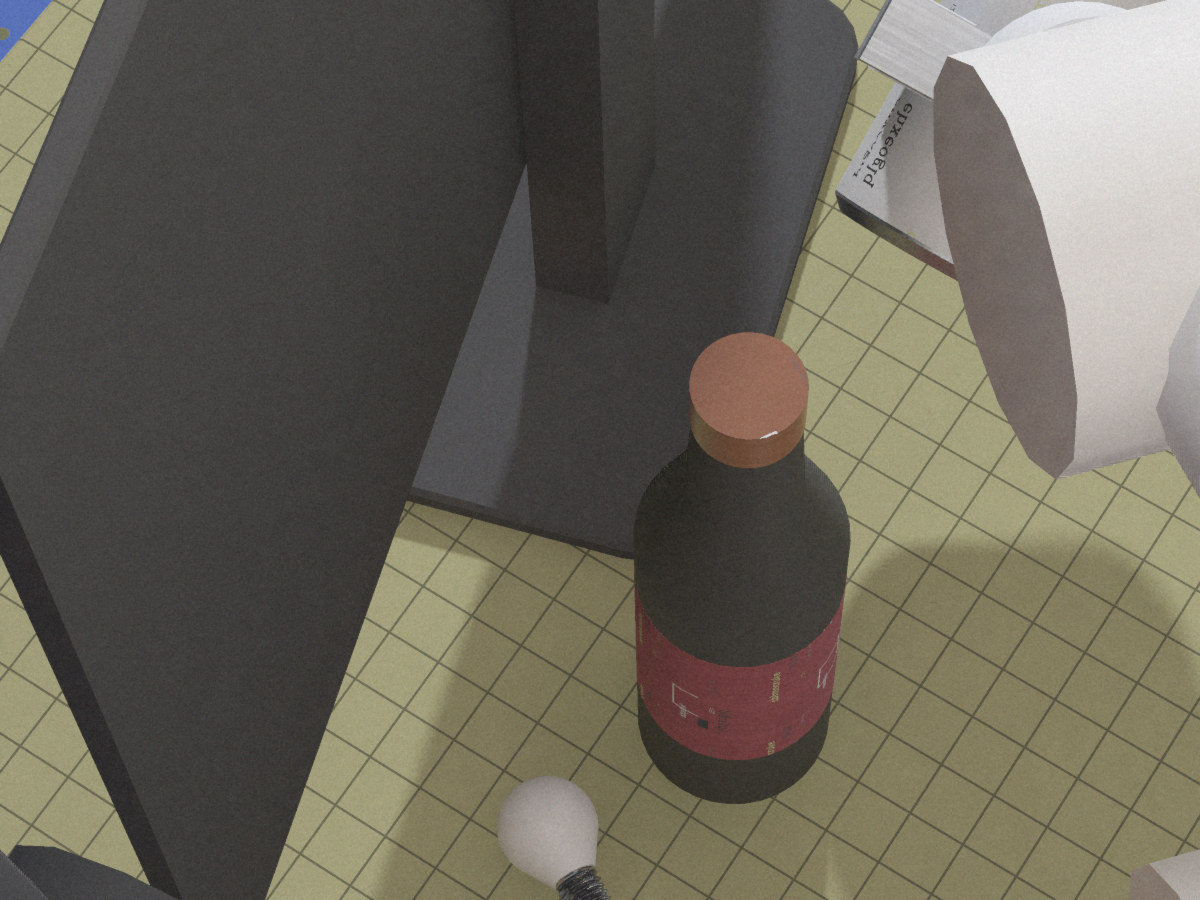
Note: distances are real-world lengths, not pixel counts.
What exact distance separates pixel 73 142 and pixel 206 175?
84mm

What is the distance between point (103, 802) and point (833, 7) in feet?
1.203

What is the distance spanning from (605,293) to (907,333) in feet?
0.331

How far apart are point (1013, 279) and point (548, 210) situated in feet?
0.973

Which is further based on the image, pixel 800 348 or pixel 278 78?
pixel 800 348

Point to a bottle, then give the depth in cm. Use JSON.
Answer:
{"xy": [739, 583], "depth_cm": 89.6}

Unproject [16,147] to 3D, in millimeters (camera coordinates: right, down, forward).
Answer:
(-199, -103, 1141)

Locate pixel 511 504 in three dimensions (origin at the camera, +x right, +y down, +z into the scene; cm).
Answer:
(-2.8, 1.7, 107.0)

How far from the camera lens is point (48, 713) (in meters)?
1.053

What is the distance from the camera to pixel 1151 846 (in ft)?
3.371

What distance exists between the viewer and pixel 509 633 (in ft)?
3.483

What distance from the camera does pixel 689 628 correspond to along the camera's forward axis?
0.917 m

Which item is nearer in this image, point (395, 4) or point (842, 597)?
point (395, 4)

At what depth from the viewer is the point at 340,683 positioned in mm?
964

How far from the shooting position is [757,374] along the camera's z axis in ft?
2.760

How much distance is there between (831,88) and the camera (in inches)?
44.63

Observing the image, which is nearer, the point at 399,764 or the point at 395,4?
the point at 395,4

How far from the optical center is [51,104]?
1148 mm
